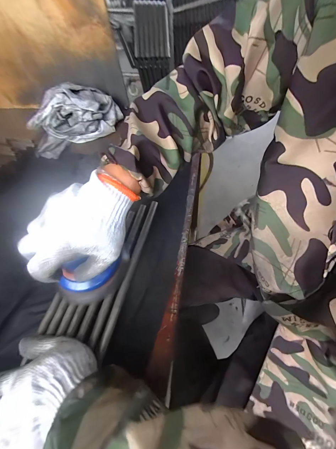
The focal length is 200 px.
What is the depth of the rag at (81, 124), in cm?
52.6
